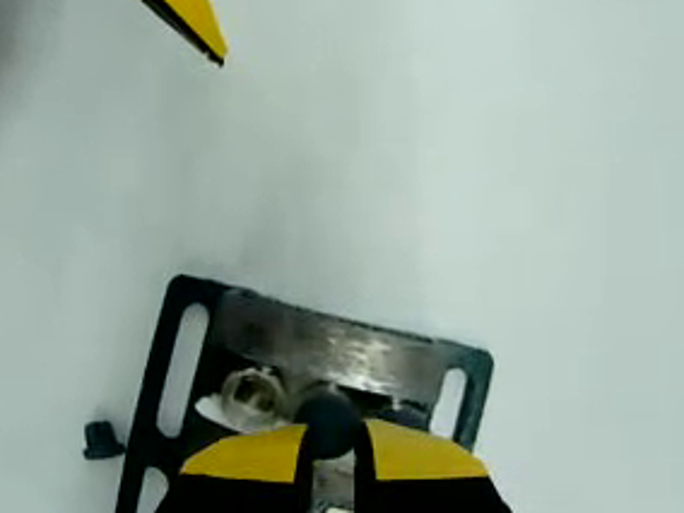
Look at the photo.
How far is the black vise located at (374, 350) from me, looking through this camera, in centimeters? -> 16.6 centimeters from the camera.
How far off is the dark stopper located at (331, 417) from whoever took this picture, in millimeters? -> 129 millimeters.
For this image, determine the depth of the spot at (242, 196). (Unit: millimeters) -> Estimated at 215 millimeters.
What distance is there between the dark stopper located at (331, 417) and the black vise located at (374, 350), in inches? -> Close to 1.6 inches.
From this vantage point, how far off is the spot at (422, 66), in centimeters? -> Around 22.8 centimeters.
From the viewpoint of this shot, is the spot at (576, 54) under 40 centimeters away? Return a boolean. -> True
